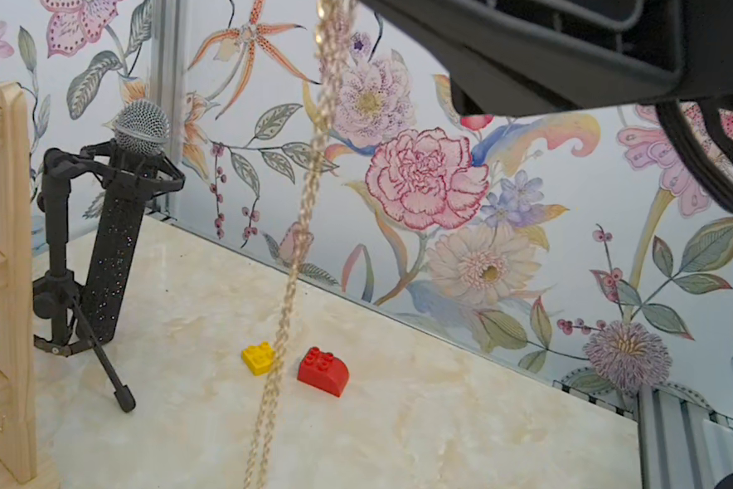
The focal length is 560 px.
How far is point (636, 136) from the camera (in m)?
0.607
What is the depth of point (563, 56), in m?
0.098
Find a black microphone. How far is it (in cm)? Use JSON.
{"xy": [143, 123], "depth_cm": 51.4}
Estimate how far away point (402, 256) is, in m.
0.772
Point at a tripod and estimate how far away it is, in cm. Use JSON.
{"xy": [82, 305], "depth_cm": 55.5}
